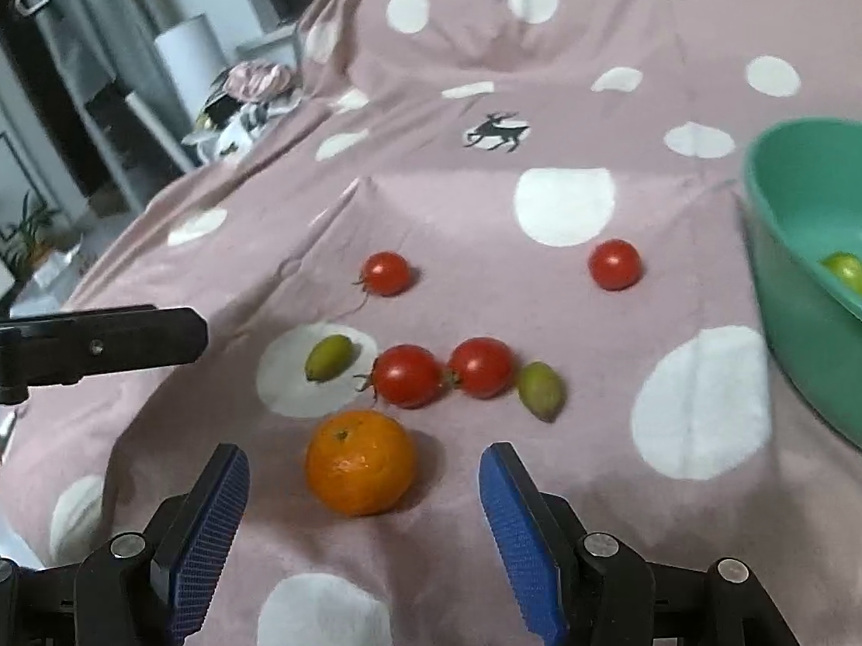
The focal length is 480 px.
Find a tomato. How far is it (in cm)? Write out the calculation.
Position in the image: (484, 366)
Endpoints: (455, 380), (512, 353)
Span in pixels = √((512 − 455)² + (380 − 353)²) = 63 px
True span ≈ 2.9 cm
Depth = focal length × true span ÷ span in pixels = 480 × 2.9 ÷ 63 = 22.1 cm
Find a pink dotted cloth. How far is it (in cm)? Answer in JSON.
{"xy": [501, 110], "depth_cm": 48.0}
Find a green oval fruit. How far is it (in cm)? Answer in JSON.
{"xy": [545, 394], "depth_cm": 19.1}
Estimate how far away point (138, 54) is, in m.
1.237
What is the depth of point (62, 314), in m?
0.130
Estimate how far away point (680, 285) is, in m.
0.201
